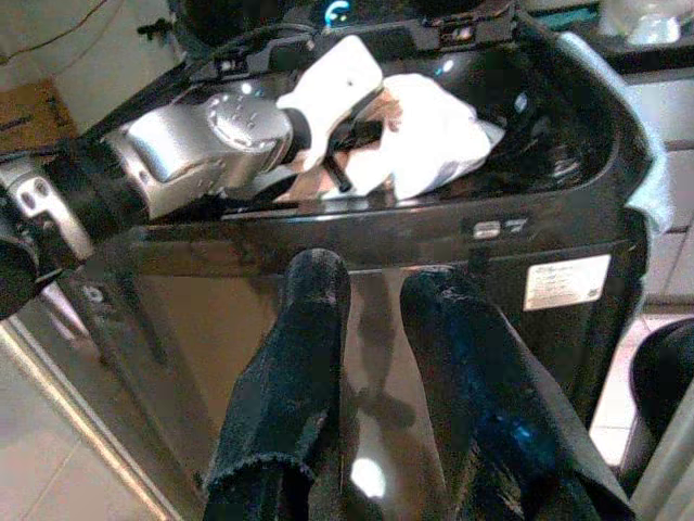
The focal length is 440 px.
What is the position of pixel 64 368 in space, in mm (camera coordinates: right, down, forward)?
(-331, 132, 510)

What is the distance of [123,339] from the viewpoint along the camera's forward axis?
1.466 ft

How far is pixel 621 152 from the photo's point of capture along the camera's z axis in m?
0.33

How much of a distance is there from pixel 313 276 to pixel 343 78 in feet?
0.95

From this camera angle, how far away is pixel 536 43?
0.51 m

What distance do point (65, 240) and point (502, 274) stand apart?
303 millimetres

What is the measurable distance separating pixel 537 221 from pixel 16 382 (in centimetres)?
55.7

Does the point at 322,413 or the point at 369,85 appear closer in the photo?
the point at 322,413

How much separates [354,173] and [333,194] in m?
0.03

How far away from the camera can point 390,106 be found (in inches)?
15.00

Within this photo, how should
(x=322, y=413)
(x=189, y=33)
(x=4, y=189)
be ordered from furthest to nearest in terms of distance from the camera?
(x=189, y=33)
(x=4, y=189)
(x=322, y=413)

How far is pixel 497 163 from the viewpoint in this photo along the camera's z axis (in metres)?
0.43

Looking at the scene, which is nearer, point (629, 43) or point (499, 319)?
point (499, 319)

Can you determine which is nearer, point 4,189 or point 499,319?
point 499,319

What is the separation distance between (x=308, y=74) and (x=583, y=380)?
378 mm

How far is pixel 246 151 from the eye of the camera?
28.8 centimetres

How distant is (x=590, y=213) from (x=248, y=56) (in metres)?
0.56

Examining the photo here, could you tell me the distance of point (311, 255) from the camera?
0.10 metres

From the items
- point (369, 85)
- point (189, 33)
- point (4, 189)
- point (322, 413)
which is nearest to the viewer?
point (322, 413)

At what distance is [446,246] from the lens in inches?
13.63

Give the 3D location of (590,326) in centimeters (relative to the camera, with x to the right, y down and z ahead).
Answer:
(21.2, 6.1, 37.8)

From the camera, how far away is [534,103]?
0.47 metres

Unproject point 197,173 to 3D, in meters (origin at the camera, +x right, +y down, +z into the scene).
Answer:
(-0.092, -0.051, 0.271)
